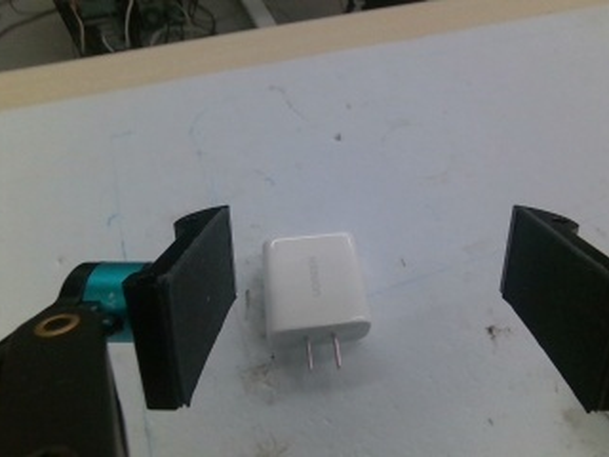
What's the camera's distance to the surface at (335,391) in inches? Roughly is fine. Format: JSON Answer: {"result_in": 8}
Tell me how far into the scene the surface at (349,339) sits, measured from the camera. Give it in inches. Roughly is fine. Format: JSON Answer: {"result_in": 8}
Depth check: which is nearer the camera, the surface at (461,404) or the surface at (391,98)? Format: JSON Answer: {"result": "surface at (461,404)"}
